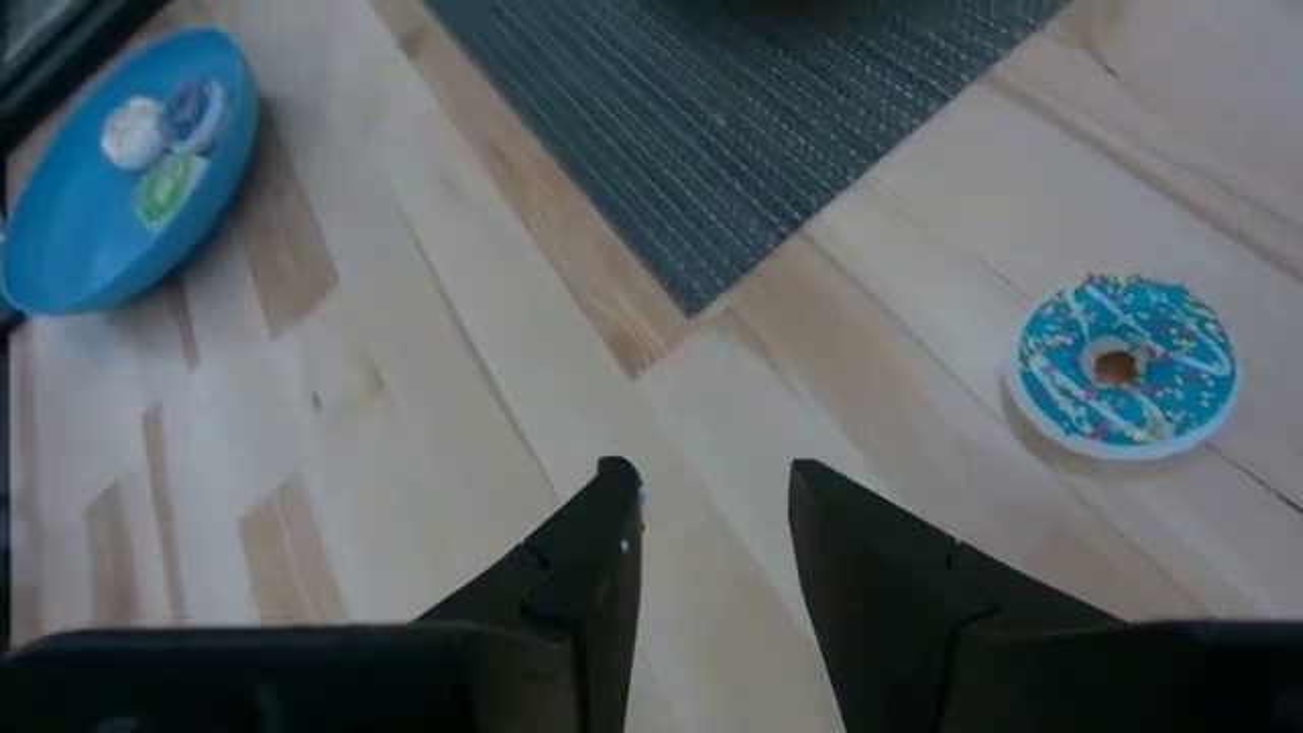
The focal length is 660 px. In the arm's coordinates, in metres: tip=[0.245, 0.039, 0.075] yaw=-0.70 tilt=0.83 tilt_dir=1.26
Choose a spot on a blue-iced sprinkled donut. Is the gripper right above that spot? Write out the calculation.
Blue-iced sprinkled donut: pixel (1137, 416)
Going straight down, the gripper lands at: (812, 550)
Error right in the image ≈ 0.081 m
Error up in the image ≈ 0.025 m
Image right, in the arm's axes = (cos(yaw), sin(yaw)) = (cos(-0.70), sin(-0.70)) = (0.765, -0.644)
Image up, in the arm's axes = (-sin(yaw), cos(yaw)) = (0.644, 0.765)
Move = error right × image right + error up × image up = 0.081 × (0.765, -0.644) + 0.025 × (0.644, 0.765) = (0.078, -0.033) m
Target = tip + move = (0.245, 0.039) + (0.078, -0.033) = (0.323, 0.006) m
Length of the move = √(0.078² + (-0.033)²) = 0.085 m
Lined up (within 0.02 m)? 0.085 ≥ 0.02, so no
